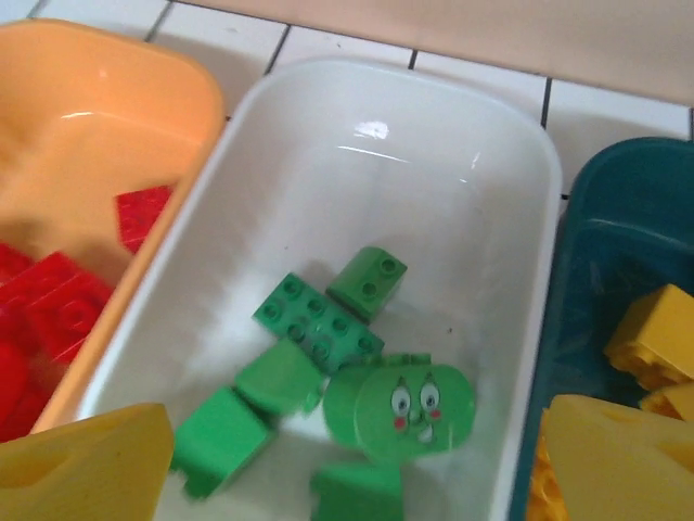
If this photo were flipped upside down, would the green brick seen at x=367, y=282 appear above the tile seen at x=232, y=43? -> yes
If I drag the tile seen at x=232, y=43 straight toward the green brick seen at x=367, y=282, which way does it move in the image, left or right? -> right
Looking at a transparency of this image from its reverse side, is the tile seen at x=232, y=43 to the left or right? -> right
